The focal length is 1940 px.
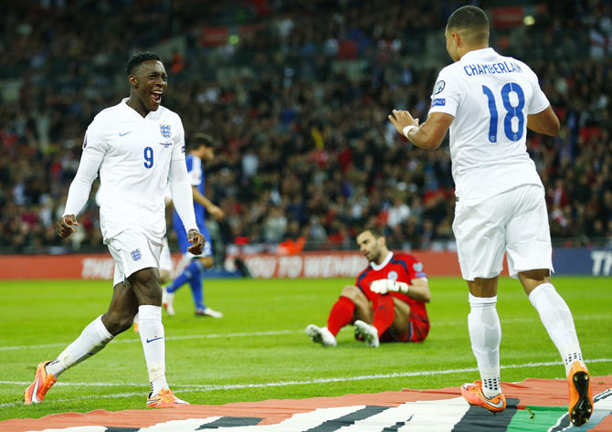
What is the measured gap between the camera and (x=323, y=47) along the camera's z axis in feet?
233

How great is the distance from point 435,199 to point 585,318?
26196mm

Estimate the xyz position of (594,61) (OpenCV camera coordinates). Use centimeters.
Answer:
(876, -469, 5887)

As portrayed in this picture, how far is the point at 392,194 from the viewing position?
56656 millimetres

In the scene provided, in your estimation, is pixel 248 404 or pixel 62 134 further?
pixel 62 134

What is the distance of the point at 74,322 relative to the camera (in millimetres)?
28047

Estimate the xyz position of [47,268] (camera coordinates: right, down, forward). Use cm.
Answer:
(-781, 158, 5862)

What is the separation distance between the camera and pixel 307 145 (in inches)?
2494

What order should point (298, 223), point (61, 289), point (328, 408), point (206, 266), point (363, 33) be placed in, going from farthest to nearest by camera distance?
point (363, 33)
point (298, 223)
point (61, 289)
point (206, 266)
point (328, 408)

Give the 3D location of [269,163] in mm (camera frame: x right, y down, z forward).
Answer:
(-1148, -1656, 61625)

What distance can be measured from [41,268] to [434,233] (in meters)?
12.8

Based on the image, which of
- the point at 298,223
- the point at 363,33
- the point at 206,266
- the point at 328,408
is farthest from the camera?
the point at 363,33

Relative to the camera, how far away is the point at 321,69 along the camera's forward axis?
225ft

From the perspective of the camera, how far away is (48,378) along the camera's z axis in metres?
13.5

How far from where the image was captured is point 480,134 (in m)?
11.5

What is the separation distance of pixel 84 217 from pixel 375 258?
41940 millimetres

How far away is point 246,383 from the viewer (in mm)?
15359

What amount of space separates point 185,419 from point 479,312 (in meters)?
1.91

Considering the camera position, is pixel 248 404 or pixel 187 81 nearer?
pixel 248 404

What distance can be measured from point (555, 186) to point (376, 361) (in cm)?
3525

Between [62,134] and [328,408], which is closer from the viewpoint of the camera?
[328,408]

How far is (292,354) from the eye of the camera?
1952 centimetres

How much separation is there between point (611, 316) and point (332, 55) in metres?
43.6
